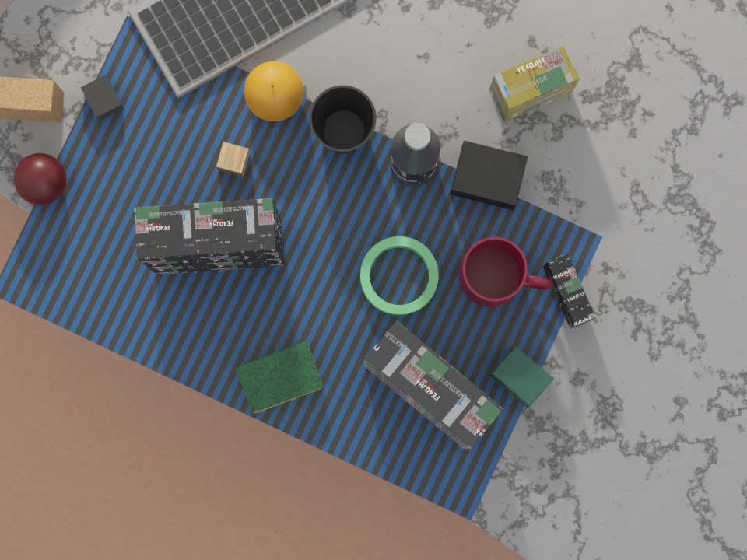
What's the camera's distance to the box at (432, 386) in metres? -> 2.27
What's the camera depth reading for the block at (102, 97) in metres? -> 2.48
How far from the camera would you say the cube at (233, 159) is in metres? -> 2.47
